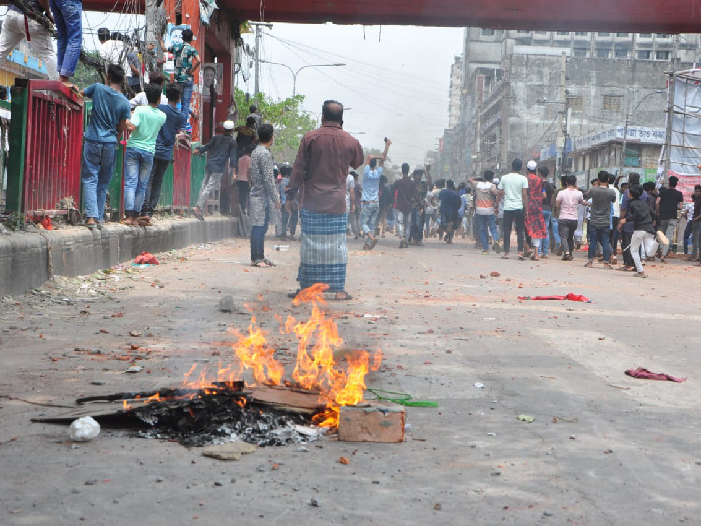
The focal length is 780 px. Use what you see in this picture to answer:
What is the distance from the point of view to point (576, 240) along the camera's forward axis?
20.5 m

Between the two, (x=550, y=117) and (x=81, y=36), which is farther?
(x=550, y=117)

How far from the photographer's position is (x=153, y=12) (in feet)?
45.3

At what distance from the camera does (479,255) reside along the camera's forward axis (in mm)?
16202

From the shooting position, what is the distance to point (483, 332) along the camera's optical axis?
6.14 metres

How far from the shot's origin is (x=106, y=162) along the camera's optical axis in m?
8.89

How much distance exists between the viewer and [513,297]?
8.56 metres

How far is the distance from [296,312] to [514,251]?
1309 centimetres

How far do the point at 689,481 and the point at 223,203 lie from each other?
57.5 ft

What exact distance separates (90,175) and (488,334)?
5.02m

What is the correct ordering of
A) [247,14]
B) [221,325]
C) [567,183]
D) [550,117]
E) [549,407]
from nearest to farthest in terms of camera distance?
[549,407] → [221,325] → [567,183] → [247,14] → [550,117]

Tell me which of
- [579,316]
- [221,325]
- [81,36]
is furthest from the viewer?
[81,36]

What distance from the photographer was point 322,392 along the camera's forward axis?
12.5ft

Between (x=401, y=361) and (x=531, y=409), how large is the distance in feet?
3.95

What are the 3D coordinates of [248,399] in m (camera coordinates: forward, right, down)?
(3.45, -0.45, 0.60)

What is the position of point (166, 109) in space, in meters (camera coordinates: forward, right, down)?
(11.34, -2.67, -2.23)

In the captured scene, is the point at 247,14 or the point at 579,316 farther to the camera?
the point at 247,14

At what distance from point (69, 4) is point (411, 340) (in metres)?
5.64

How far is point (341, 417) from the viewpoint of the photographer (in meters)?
3.29

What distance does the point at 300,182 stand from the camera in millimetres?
7855

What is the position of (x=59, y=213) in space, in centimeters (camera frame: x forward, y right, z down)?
(806, -300, -51)

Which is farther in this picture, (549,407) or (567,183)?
(567,183)

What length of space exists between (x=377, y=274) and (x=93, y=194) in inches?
154
